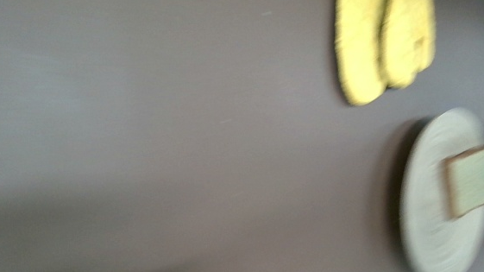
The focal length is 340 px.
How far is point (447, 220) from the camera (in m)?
0.607
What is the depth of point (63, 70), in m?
0.252
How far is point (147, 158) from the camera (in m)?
0.294
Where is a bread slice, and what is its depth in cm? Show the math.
Location: (474, 179)
Edges: (473, 148), (480, 206)
Size in the image = √((480 − 473)² + (206 − 148)²) = 58 px
Real size ≈ 10.9 cm
Depth = focal length × real size / size in the image = 340 × 10.9 / 58 = 63.9 cm
